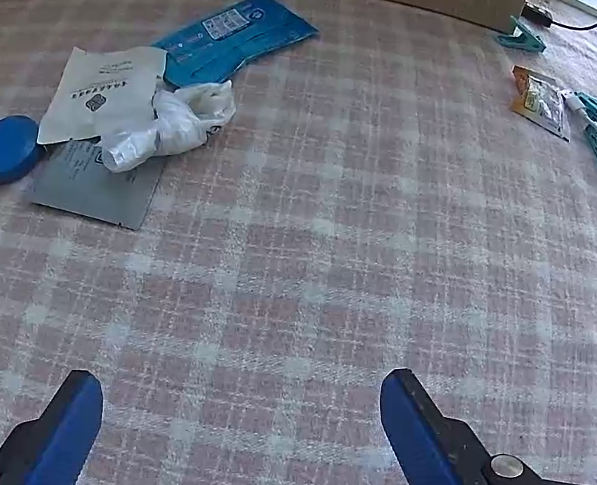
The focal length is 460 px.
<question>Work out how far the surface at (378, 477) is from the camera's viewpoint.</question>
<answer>19.5 cm.</answer>
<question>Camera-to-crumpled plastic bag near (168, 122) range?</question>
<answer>23.6 cm.</answer>
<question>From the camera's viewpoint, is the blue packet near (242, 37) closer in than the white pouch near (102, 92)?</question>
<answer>No.</answer>
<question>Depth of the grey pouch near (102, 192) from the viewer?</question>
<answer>23.9 cm.</answer>
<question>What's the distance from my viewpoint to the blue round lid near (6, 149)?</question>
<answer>23.6 cm.</answer>
